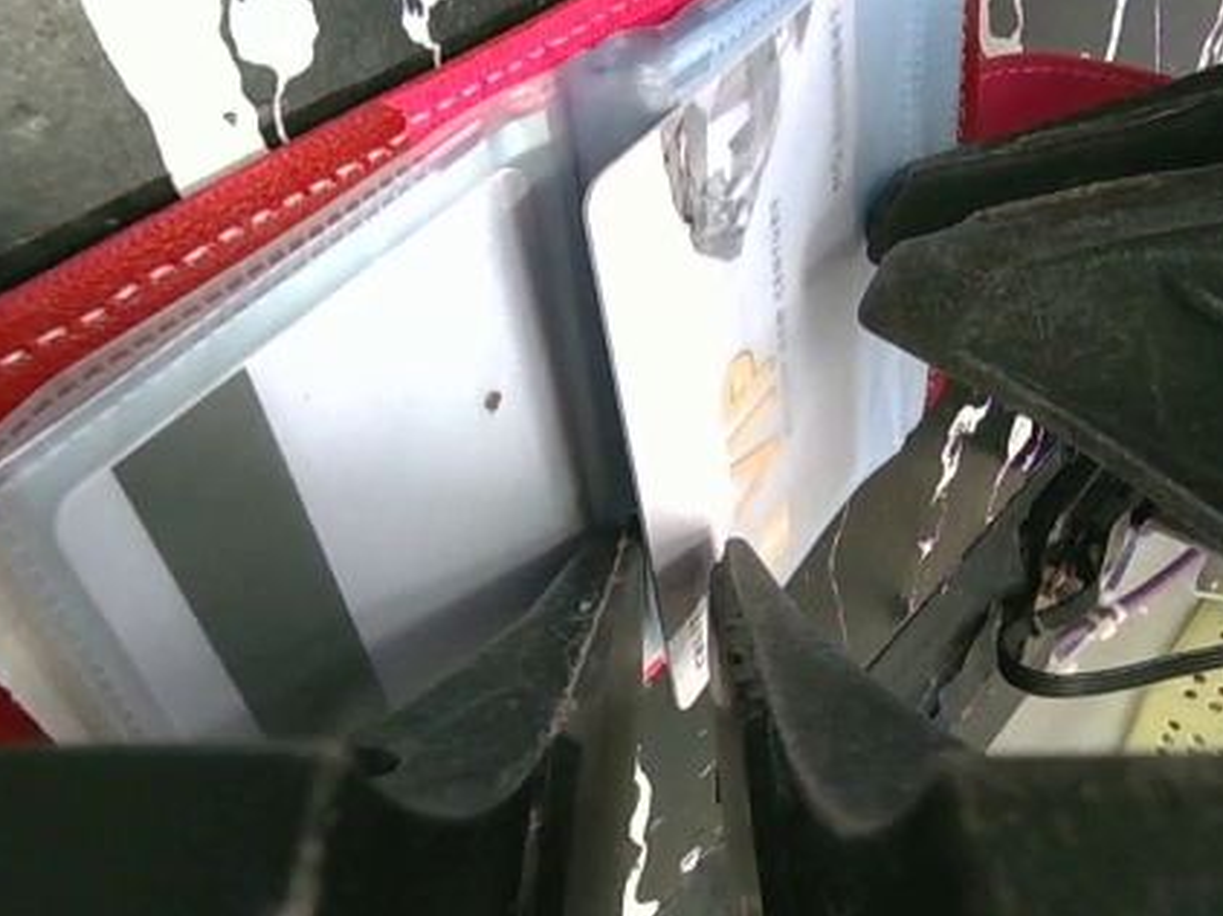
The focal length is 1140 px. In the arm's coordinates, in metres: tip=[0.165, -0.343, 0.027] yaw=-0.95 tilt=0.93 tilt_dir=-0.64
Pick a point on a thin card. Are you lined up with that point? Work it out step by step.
Thin card: at (728, 262)
Going straight down, the gripper lands at: (672, 561)
Gap right in the image ≈ 0.008 m
Gap up in the image ≈ 0.041 m
Image right, in the arm's axes = (cos(yaw), sin(yaw)) = (cos(-0.95), sin(-0.95)) = (0.582, -0.813)
Image up, in the arm's axes = (-sin(yaw), cos(yaw)) = (0.813, 0.582)
Move = gap right × image right + gap up × image up = 0.008 × (0.582, -0.813) + 0.041 × (0.813, 0.582) = (0.038, 0.017) m
New position = tip + move = (0.165, -0.343) + (0.038, 0.017) = (0.203, -0.326) m
Distance to move = √(0.038² + 0.017²) = 0.042 m
Lined up (within 0.02 m)? 0.042 ≥ 0.02, so no
